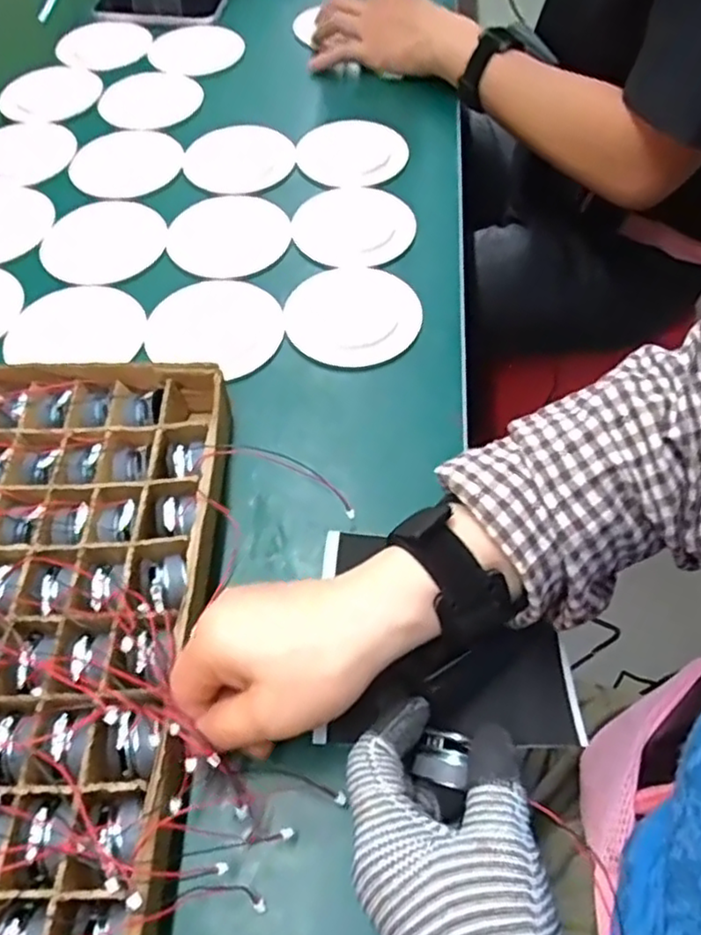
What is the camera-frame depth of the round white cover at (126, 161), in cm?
61.8
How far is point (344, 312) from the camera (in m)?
0.508
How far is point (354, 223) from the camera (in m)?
0.565
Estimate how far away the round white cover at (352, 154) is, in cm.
62.3
